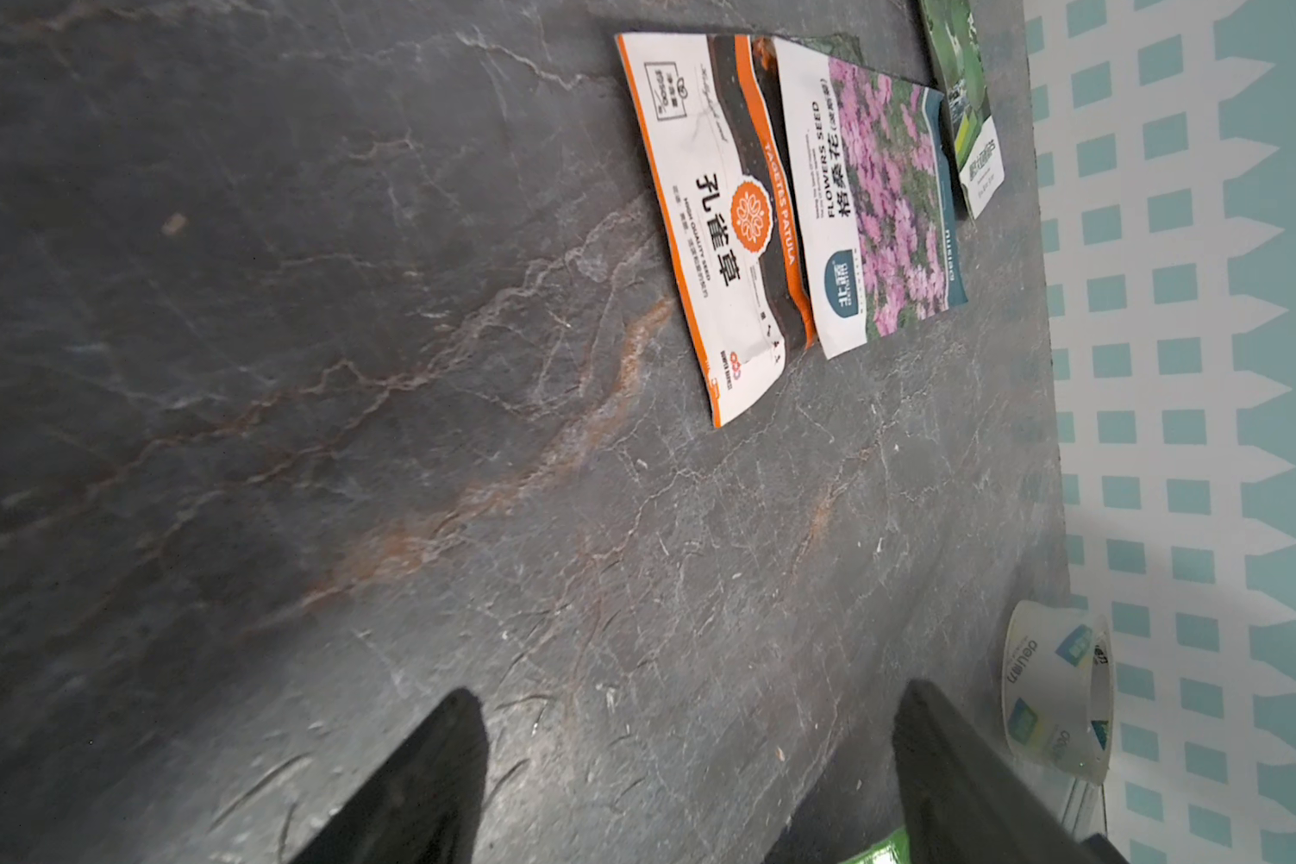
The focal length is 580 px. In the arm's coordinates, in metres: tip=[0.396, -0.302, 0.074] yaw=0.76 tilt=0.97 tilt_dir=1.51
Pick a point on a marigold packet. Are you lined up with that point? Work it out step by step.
Marigold packet: at (699, 77)
Going straight down, the gripper lands at: (506, 653)
Gap right in the picture ≈ 0.053 m
Gap up in the picture ≈ 0.156 m
Picture right, in the arm's axes = (cos(yaw), sin(yaw)) = (cos(0.76), sin(0.76)) = (0.725, 0.689)
Picture up, in the arm's axes = (-sin(yaw), cos(yaw)) = (-0.689, 0.725)
Move = gap right · picture right + gap up · picture up = 0.053 · (0.725, 0.689) + 0.156 · (-0.689, 0.725) = (-0.069, 0.150) m
Target = tip + move = (0.396, -0.302) + (-0.069, 0.150) = (0.327, -0.152) m
Distance to move = √((-0.069)² + 0.150²) = 0.165 m
Lined up (within 0.02 m)? 0.165 ≥ 0.02, so no
